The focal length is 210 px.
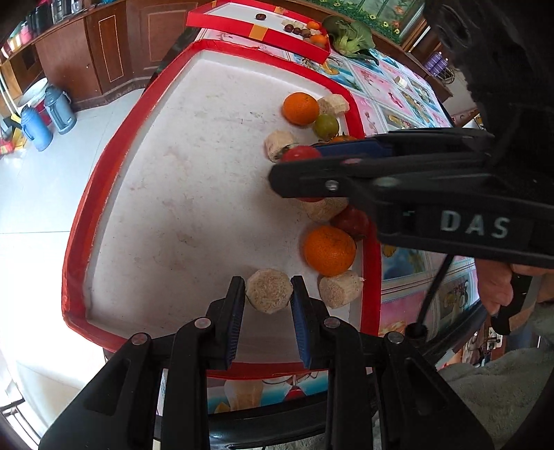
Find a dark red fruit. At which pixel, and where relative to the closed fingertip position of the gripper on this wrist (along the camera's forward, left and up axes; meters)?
[351, 222], offset (0.023, -0.065, 0.038)

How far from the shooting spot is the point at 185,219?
5.34 inches

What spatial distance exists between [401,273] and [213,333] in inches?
7.74

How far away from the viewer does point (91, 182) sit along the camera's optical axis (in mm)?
92

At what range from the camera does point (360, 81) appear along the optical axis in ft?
1.01

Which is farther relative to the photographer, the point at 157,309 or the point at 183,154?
the point at 183,154

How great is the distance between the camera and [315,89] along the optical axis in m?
0.23

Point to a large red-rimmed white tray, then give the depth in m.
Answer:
(111, 194), 0.116 m

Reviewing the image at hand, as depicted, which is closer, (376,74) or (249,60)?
(249,60)

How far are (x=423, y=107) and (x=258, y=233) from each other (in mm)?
594

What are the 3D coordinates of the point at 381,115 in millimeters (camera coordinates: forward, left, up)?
(278, -189, 182)

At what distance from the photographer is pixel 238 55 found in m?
0.19

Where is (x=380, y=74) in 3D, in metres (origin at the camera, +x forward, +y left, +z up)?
(0.366, -0.278, 0.374)

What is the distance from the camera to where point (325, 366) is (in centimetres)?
6.4

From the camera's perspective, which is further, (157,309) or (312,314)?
(157,309)

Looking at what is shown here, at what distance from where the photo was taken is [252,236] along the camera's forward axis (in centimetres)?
14.7

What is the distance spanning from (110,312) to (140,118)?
0.459 ft

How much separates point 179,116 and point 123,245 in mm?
119

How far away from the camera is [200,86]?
0.586 ft

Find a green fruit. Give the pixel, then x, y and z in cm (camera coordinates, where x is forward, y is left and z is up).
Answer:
(326, 125), at (19.0, -6.0, 10.1)
